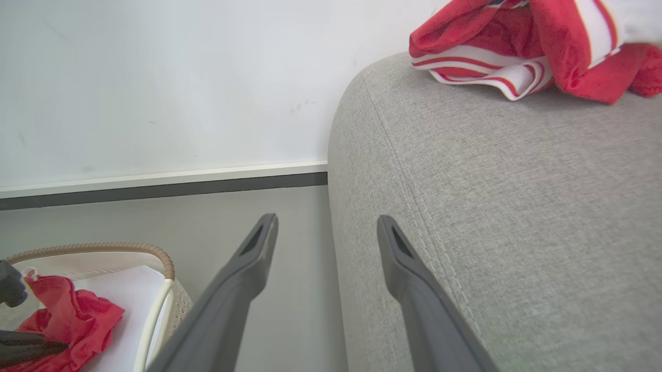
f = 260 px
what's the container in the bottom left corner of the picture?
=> it's a basket with a braided-looking rim.
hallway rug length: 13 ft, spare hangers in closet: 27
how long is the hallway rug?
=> the hallway rug is 13 ft long.
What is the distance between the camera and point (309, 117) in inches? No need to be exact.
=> 20
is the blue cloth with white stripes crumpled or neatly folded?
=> it's crumpled, but red, not blue
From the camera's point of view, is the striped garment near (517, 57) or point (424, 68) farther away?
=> point (424, 68)
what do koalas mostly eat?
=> eucalyptus leaves
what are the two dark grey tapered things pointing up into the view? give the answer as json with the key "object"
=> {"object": "gripper fingers"}
